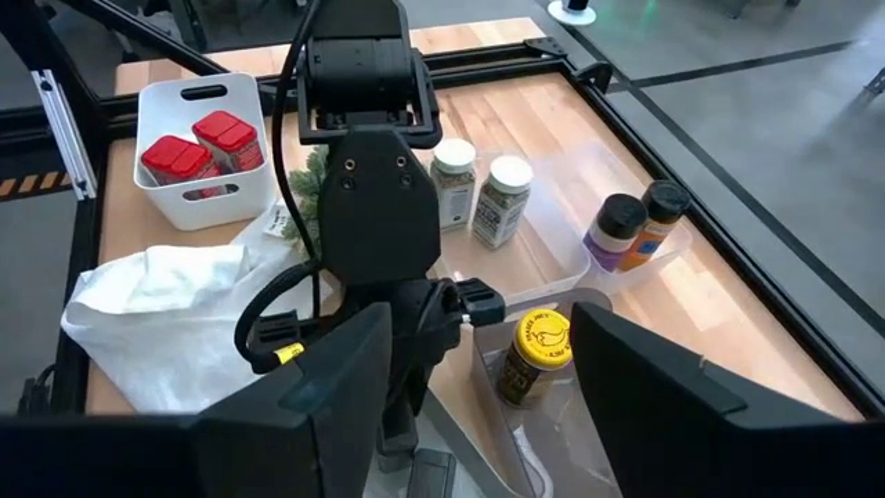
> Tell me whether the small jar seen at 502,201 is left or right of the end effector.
right
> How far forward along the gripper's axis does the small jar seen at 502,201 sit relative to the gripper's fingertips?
approx. 373 millimetres
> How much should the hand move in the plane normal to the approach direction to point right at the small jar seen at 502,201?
56 millimetres to the right / 66 millimetres down
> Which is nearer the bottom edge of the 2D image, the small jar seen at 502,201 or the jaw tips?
the jaw tips
